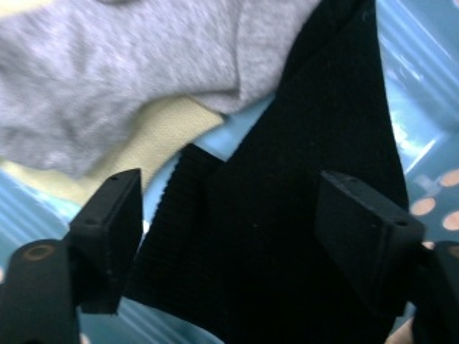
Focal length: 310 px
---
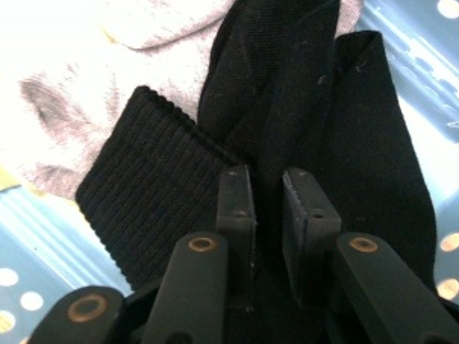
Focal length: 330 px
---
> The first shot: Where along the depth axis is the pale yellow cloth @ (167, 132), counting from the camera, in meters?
Roughly 0.12 meters from the viewpoint.
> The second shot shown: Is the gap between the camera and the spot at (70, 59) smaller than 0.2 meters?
yes
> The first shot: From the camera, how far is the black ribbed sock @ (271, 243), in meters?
0.12 meters from the camera.
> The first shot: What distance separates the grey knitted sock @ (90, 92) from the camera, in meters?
0.10 meters from the camera.
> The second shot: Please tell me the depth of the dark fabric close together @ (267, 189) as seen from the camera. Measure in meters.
About 0.10 meters from the camera.
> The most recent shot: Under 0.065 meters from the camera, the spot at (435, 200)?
no
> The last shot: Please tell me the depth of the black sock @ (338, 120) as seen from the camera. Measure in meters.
About 0.11 meters from the camera.
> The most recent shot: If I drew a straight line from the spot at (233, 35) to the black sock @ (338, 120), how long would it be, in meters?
That's roughly 0.05 meters.
